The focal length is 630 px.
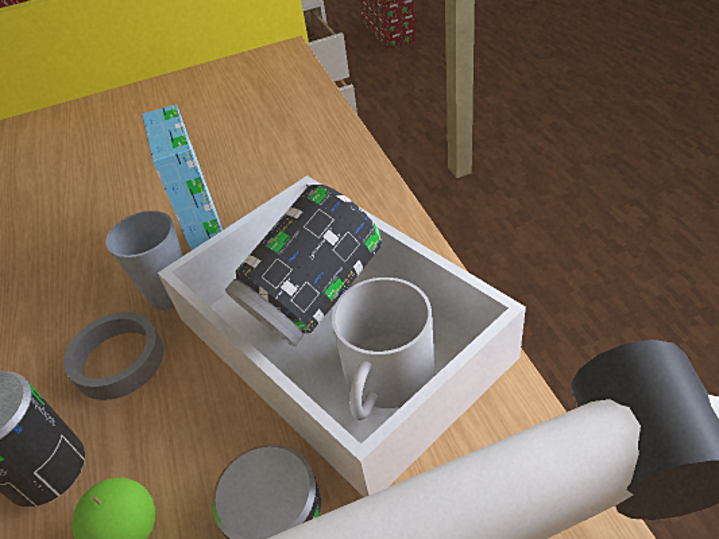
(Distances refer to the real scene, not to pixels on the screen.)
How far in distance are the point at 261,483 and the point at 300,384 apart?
0.395 ft

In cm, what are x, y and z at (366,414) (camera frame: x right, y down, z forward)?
(0.6, 12.6, 54.2)

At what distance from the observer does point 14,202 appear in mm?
879

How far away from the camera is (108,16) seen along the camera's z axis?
3.293 ft

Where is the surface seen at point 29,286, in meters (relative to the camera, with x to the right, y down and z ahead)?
(-0.397, 0.021, 0.756)

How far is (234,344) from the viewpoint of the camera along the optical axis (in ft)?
1.837

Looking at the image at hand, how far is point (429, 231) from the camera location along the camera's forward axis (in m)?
0.741

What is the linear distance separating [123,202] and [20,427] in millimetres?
420

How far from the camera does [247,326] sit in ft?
2.188

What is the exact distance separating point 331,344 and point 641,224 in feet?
5.500

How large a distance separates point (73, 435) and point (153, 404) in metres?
0.076

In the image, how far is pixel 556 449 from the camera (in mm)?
267

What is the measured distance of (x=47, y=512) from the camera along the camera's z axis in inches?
21.57

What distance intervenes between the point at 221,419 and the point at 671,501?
0.414m

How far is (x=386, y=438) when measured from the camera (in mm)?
479

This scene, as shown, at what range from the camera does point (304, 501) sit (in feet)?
1.612

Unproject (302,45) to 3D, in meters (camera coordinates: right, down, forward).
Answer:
(-0.099, -0.392, 1.107)
